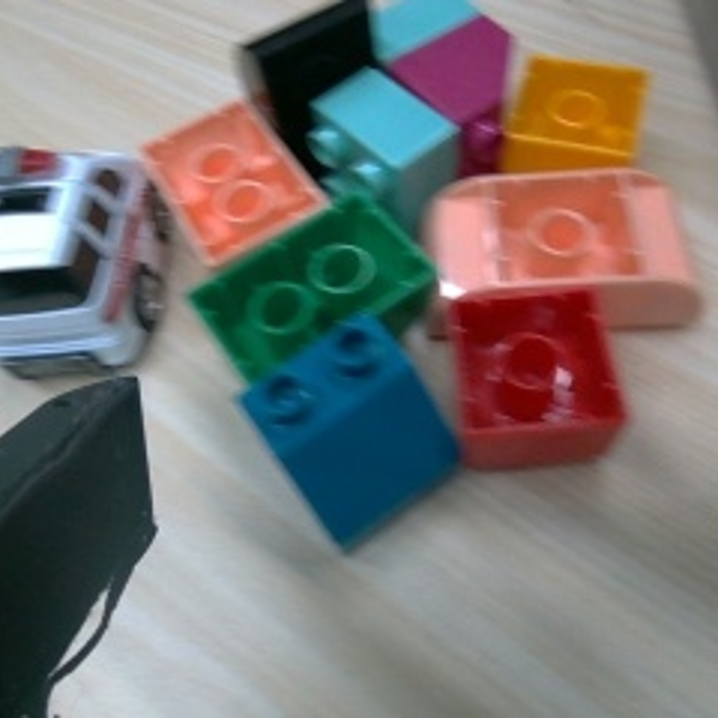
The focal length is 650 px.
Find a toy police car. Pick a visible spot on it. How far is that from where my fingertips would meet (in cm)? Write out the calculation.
Where the fingertips would meet: at (433, 396), depth ≈ 11.2 cm
Toy police car: at (49, 255), depth ≈ 13.8 cm
Forward = object depth − fingertip depth = 13.8 − 11.2 = 2.6 cm
Right of the fingertips ≈ -8.0 cm
Down from the fingertips ≈ -2.8 cm
Total distance = √(forward² + right² + down²) = √(2.6² + (-8.0)² + (-2.8)²) = 8.9 cm
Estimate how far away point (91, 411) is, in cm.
7.7
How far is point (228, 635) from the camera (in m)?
0.132
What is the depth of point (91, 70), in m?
0.225
